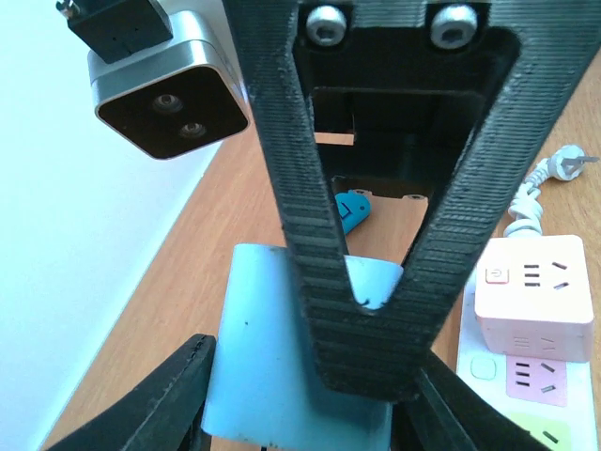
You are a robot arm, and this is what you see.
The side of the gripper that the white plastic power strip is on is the right.
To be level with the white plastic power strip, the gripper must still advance 7.4 centimeters.
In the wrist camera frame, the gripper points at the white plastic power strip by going down.
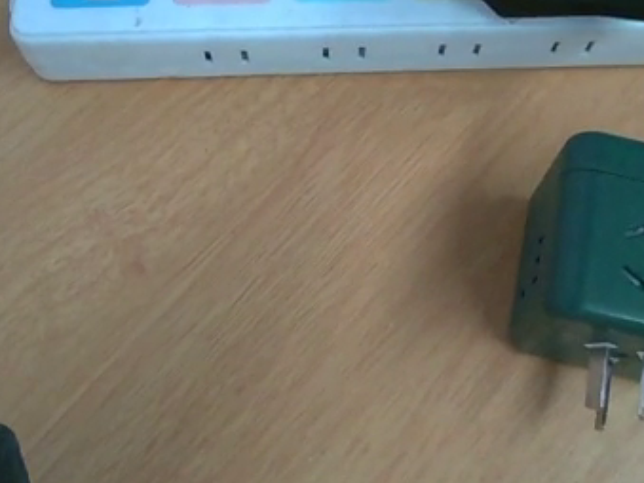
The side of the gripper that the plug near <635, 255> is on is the right.
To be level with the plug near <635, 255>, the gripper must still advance 10.3 centimeters.
